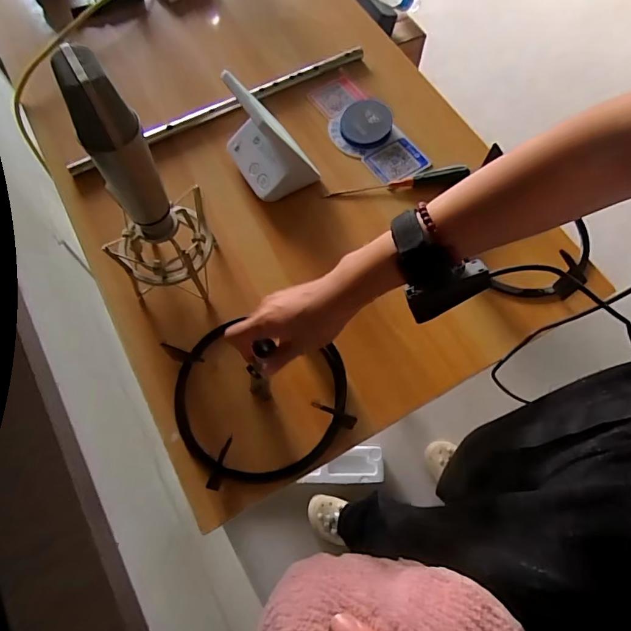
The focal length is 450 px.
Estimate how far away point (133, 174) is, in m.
0.412
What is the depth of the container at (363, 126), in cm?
70.2
